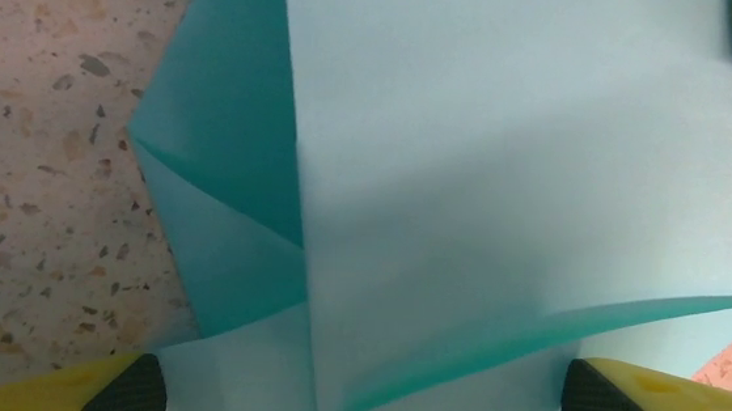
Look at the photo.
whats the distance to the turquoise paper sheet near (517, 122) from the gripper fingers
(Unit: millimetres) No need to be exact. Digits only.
53
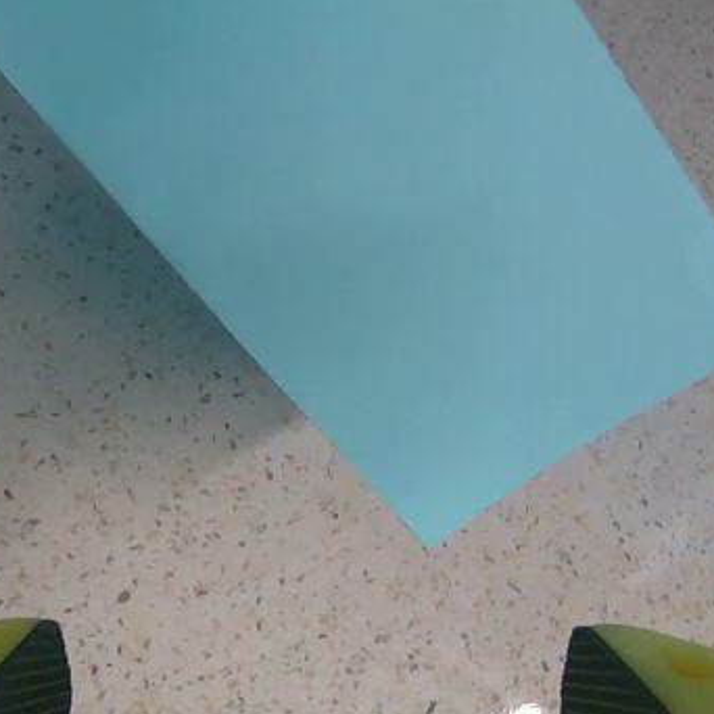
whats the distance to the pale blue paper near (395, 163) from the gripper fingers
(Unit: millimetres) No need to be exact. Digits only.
97
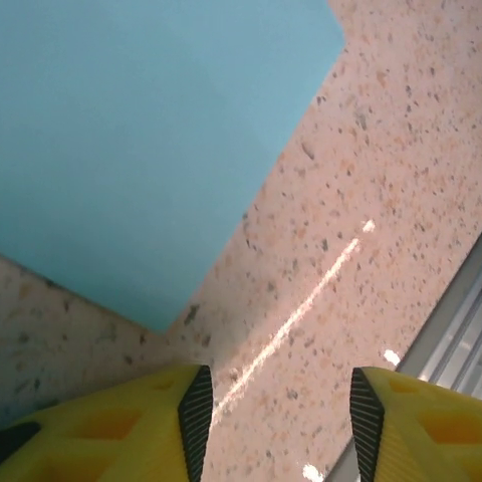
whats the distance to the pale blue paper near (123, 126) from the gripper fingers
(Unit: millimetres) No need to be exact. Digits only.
67
